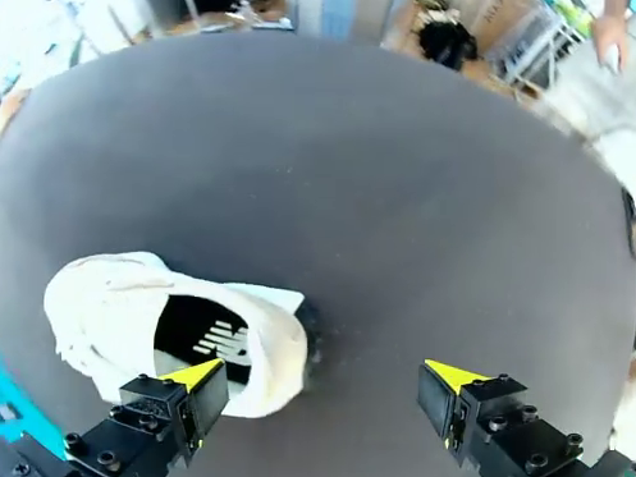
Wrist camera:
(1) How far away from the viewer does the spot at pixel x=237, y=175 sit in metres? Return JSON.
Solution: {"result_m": 0.257}
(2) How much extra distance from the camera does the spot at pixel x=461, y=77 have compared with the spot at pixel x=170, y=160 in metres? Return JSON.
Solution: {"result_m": 0.045}
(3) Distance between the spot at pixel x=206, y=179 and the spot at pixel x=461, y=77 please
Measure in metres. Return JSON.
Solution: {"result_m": 0.368}
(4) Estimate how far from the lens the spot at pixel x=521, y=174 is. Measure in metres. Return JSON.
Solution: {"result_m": 0.274}
